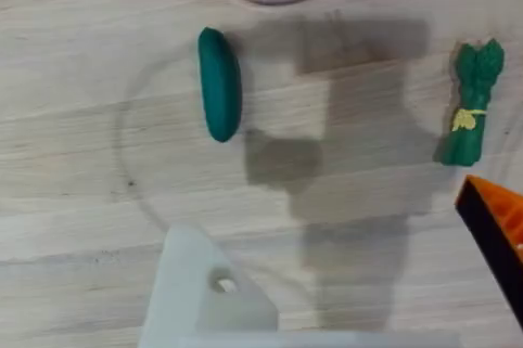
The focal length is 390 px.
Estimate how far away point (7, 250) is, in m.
0.401
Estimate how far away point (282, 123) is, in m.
0.361
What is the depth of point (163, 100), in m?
0.366
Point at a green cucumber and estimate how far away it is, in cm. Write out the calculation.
Position in the image: (221, 79)
Endpoints: (216, 31), (225, 141)
Size in pixels = sqrt((225 - 216)^2 + (141 - 31)^2) = 110 px
True size ≈ 9.1 cm
Depth = focal length * true size / size in pixels = 390 * 9.1 / 110 = 32.3 cm
